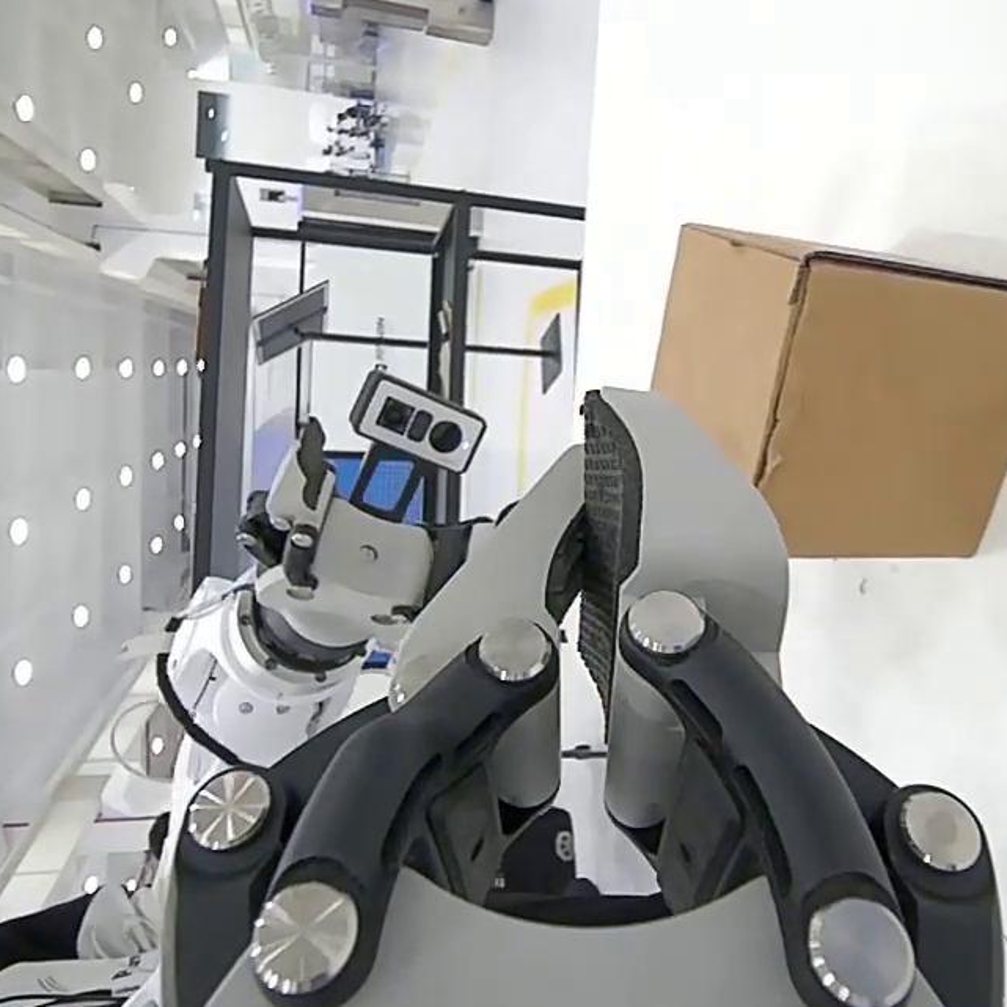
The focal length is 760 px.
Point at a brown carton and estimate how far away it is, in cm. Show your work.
Location: (869, 390)
Endpoints: (815, 554), (874, 255)
Size in pixels = sqrt((874 - 815)^2 + (554 - 255)^2) = 305 px
Real size: about 8.3 cm
Depth = focal length * real size / size in pixels = 760 * 8.3 / 305 = 20.7 cm
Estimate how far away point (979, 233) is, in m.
0.233
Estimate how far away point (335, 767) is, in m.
0.069
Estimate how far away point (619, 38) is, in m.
0.574
